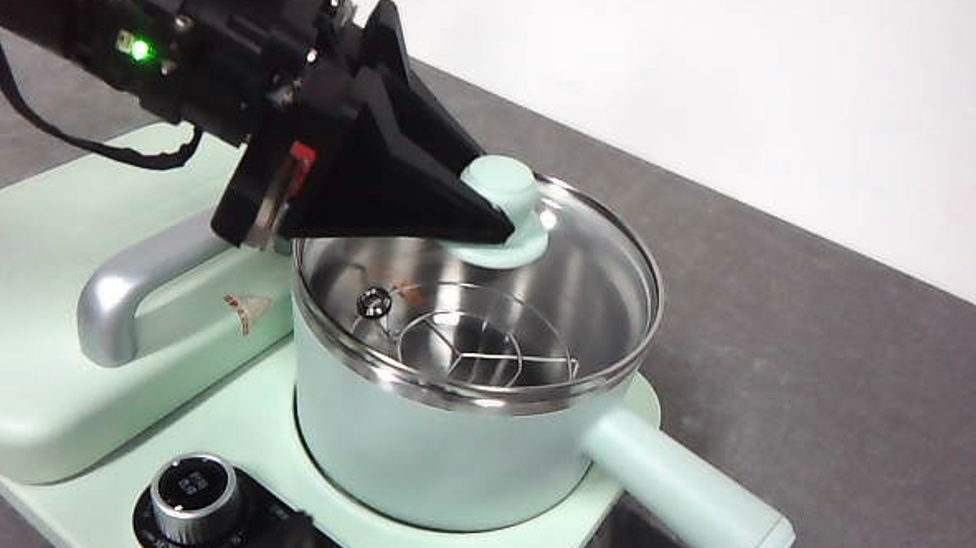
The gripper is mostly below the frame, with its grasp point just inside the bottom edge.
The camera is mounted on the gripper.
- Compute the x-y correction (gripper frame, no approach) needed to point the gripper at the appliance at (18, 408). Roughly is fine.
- 0.18 m left, 0.06 m down.
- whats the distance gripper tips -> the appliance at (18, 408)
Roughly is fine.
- 0.26 m.
